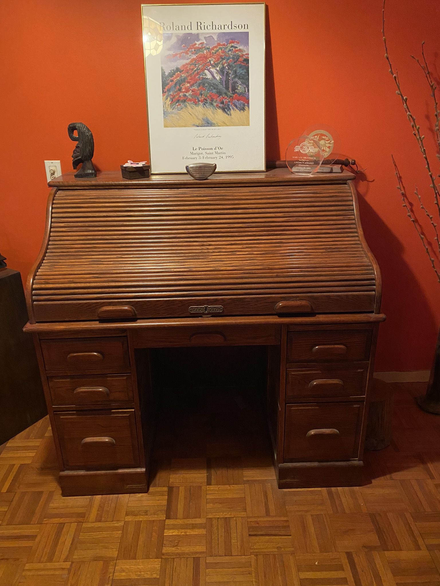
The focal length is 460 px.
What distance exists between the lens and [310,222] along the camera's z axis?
1869 mm

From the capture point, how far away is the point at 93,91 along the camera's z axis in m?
2.14

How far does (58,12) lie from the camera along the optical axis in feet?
6.61

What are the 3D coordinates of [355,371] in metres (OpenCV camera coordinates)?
(0.54, 0.31, 1.83)

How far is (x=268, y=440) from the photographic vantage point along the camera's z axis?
227 centimetres

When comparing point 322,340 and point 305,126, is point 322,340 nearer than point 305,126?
Yes

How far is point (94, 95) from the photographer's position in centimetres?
214

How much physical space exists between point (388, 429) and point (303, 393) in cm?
63

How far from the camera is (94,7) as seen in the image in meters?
2.01

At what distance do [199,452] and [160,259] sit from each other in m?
1.02

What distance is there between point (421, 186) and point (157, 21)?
4.91 ft

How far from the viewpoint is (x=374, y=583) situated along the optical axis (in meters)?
1.61

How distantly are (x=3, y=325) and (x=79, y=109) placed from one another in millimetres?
1081

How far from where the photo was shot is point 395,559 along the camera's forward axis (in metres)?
1.70

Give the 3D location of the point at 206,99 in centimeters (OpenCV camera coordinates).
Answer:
(-6, -89, 211)

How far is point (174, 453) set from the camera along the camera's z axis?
222cm

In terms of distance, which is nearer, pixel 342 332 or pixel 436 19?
pixel 342 332

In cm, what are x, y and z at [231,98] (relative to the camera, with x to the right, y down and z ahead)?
(5, -89, 210)

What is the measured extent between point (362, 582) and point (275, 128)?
1920 mm

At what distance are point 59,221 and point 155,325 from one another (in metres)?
0.61
